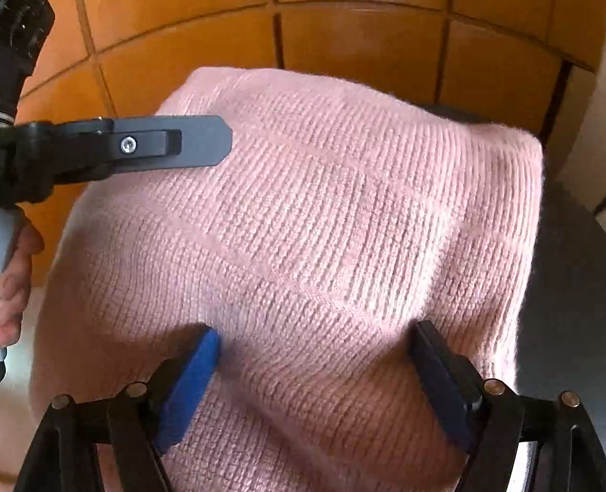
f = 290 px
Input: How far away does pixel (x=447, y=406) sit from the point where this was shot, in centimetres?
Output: About 7.5 centimetres from the camera.
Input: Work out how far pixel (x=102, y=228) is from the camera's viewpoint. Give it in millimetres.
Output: Depth: 115 millimetres.
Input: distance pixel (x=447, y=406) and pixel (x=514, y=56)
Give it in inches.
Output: Somewhere around 30.0 inches.
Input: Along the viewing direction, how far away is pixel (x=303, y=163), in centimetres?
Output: That's 12.6 centimetres.
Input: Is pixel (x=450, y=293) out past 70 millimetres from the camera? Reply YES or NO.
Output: YES
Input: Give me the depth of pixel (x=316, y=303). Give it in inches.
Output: 4.2 inches from the camera.
